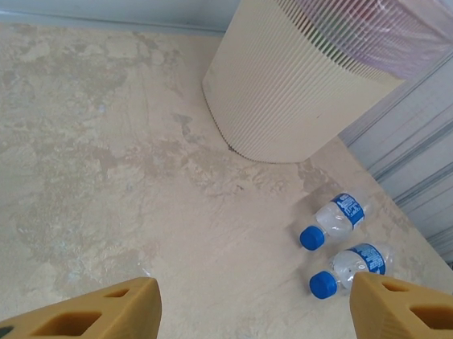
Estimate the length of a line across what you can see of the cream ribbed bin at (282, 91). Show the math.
True size ~ 21.7 cm
Edges: (224, 37), (338, 132)
Size in the image = sqrt((338 - 224)**2 + (132 - 37)**2) = 148 px
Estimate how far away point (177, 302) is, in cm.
30.5
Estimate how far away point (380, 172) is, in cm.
75.4
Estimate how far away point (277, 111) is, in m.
0.43
